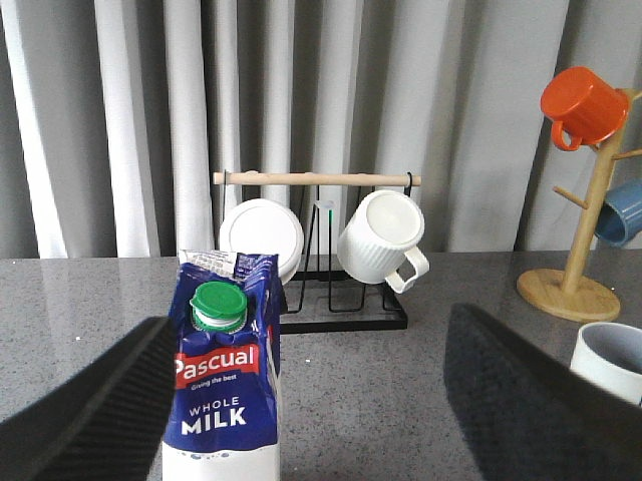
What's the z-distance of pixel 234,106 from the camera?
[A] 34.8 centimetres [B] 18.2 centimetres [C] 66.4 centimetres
[C]

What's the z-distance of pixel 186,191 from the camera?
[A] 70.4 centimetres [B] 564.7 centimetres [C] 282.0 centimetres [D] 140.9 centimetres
[A]

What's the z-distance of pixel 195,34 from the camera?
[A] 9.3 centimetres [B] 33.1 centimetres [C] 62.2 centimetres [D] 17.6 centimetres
[C]

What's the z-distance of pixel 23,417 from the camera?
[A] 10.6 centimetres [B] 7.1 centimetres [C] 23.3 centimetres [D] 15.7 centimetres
[B]

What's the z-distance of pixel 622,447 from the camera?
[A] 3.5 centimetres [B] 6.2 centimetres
[B]

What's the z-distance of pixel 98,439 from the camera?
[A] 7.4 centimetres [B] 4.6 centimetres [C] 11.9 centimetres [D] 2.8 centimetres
[A]

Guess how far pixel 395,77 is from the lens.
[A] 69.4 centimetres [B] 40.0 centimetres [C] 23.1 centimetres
[A]

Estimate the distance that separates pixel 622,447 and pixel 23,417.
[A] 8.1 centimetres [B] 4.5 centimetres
[A]

